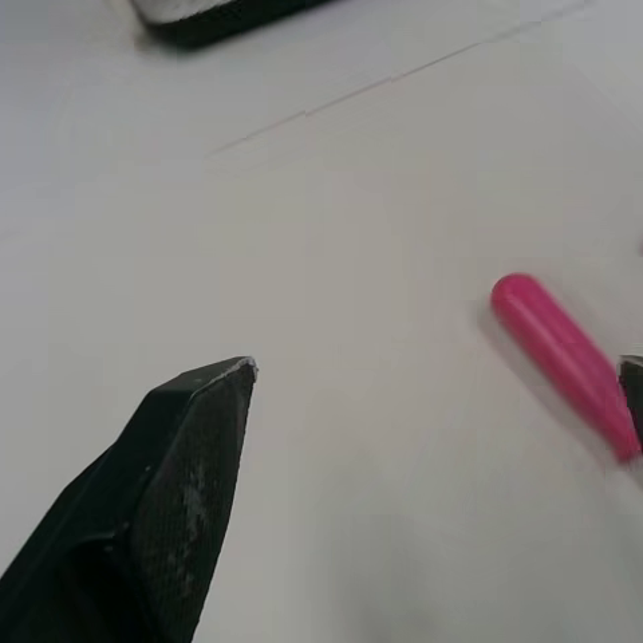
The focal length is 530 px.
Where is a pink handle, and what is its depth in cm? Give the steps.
Position in the image: (535, 320)
Edges: (552, 380), (594, 344)
Span in pixels = sqrt((594 - 552)^2 + (380 - 344)^2) = 55 px
Physical span ≈ 2.1 cm
Distance from the camera = focal length * physical span / span in pixels = 530 * 2.1 / 55 = 20.2 cm
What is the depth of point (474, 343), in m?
0.221
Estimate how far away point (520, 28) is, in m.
0.342
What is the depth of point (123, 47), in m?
0.351
